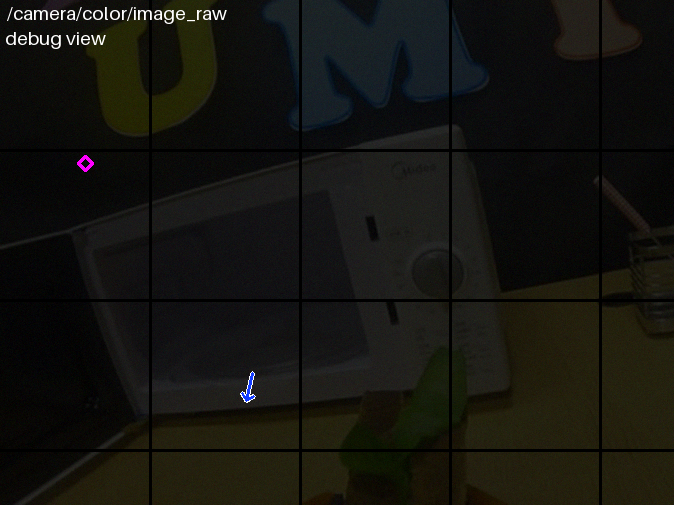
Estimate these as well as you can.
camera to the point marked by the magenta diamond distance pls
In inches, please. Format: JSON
{"value_in": 38.7}

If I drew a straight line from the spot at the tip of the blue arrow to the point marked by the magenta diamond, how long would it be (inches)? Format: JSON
{"value_in": 29.5}

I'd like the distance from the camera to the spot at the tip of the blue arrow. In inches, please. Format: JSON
{"value_in": 19.9}

